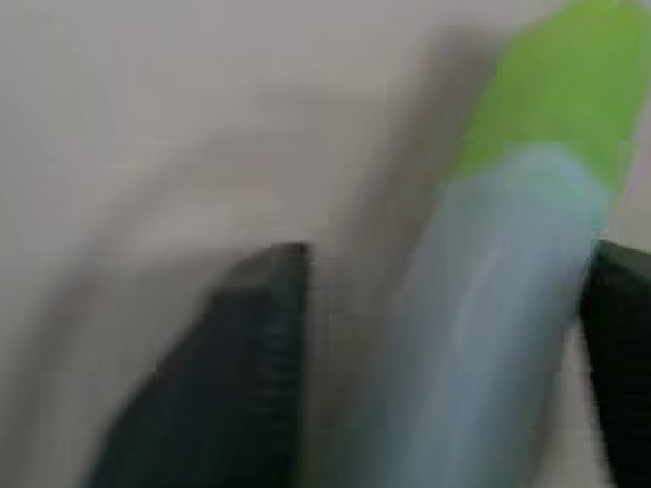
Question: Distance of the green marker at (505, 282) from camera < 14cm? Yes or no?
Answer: Yes.

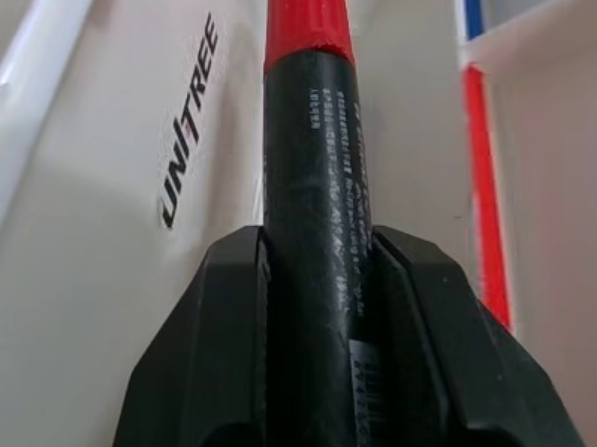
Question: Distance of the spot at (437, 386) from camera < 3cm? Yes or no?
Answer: No.

